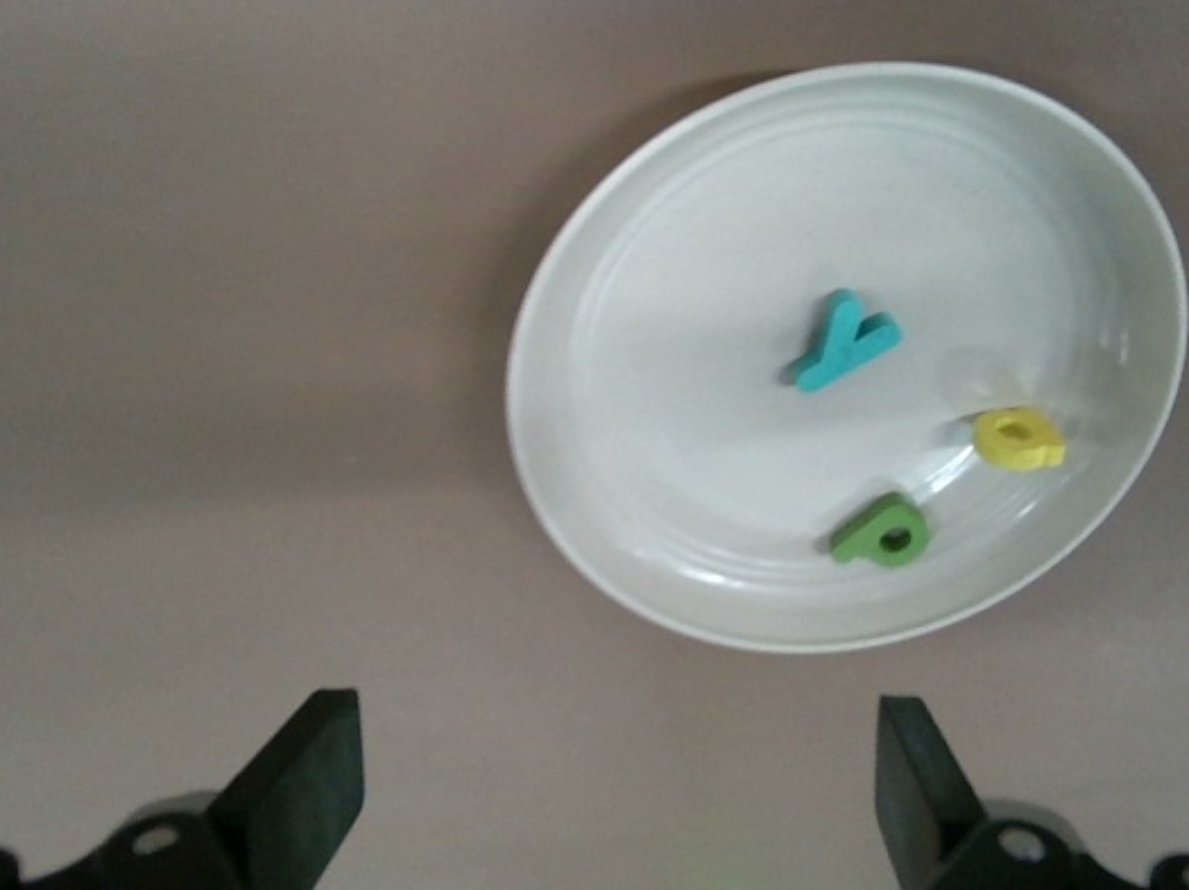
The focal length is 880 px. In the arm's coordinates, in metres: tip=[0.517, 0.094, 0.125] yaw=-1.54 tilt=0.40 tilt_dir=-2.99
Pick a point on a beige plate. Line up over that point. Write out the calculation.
Beige plate: at (703, 370)
Where the gripper would land: (624, 395)
Gap right in the image ~ 0.024 m
Gap up in the image ~ 0.006 m
Image right, in the arm's axes = (cos(yaw), sin(yaw)) = (cos(-1.54), sin(-1.54)) = (0.031, -1.000)
Image up, in the arm's axes = (-sin(yaw), cos(yaw)) = (1.000, 0.031)
Move = gap right * image right + gap up * image up = 0.024 * (0.031, -1.000) + 0.006 * (1.000, 0.031) = (0.007, -0.024) m
Target = tip + move = (0.517, 0.094) + (0.007, -0.024) = (0.524, 0.070) m
Length of the move = sqrt(0.007**2 + (-0.024)**2) = 0.025 m
Lined up before the move (within 0.02 m)? 0.025 >= 0.02, so no
